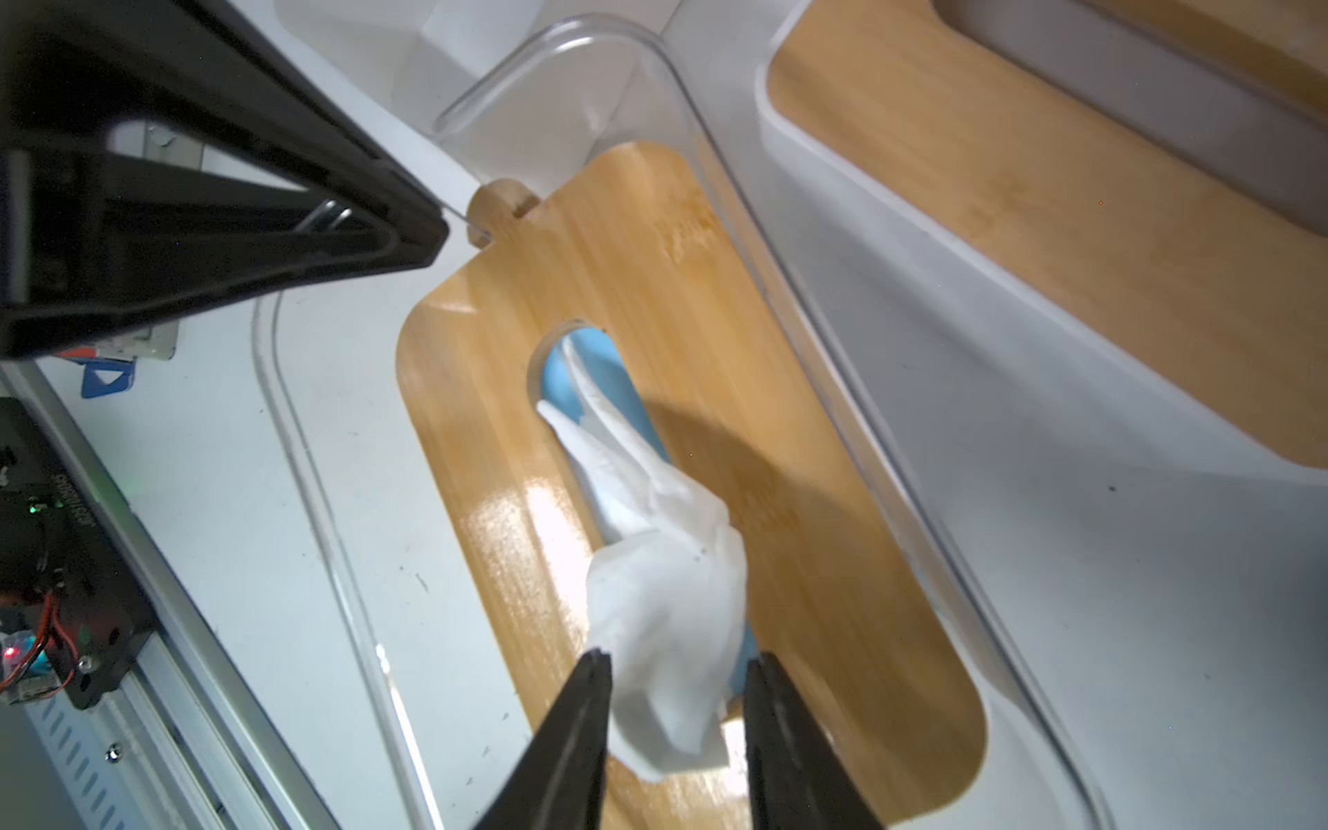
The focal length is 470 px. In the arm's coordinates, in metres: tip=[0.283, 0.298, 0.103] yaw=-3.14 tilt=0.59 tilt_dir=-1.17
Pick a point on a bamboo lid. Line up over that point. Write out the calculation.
Bamboo lid: pixel (826, 575)
Spot straight below the gripper: (669, 678)
Error right in the image ≈ 0.033 m
Error up in the image ≈ 0.016 m
Image right, in the arm's axes = (cos(yaw), sin(yaw)) = (cos(-3.14), sin(-3.14)) = (-1.000, -0.002)
Image up, in the arm's axes = (-sin(yaw), cos(yaw)) = (0.002, -1.000)
Move = error right · image right + error up · image up = 0.033 · (-1.000, -0.002) + 0.016 · (0.002, -1.000) = (-0.033, -0.016) m
Target = tip + move = (0.283, 0.298) + (-0.033, -0.016) = (0.250, 0.282) m
Distance to move = √((-0.033)² + (-0.016)²) = 0.037 m
Lined up to begin with (within 0.02 m)? 0.037 ≥ 0.02, so no
